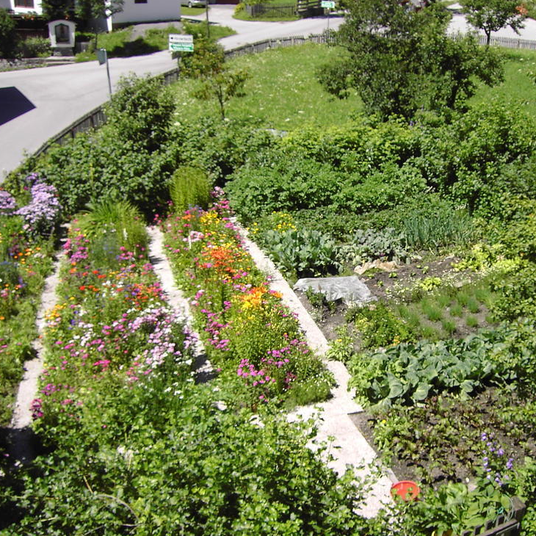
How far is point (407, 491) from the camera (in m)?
6.26
